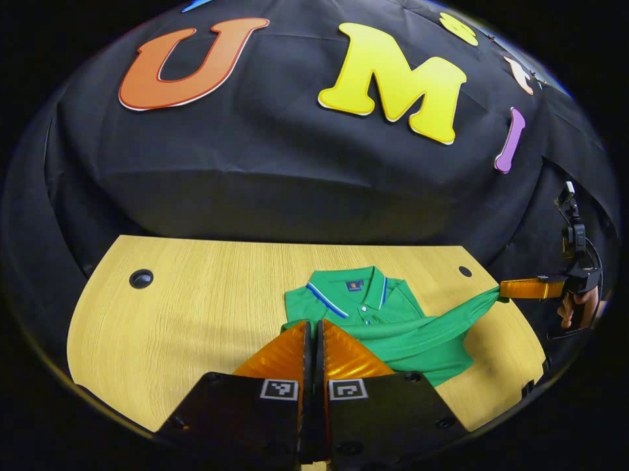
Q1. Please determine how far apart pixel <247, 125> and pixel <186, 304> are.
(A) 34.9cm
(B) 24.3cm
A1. (A) 34.9cm

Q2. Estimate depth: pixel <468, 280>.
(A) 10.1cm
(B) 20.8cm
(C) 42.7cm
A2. (C) 42.7cm

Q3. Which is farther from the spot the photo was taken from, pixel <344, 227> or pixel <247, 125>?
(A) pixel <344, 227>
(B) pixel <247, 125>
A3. (A) pixel <344, 227>

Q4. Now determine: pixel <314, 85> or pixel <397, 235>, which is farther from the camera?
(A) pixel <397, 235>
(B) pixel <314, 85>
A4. (A) pixel <397, 235>

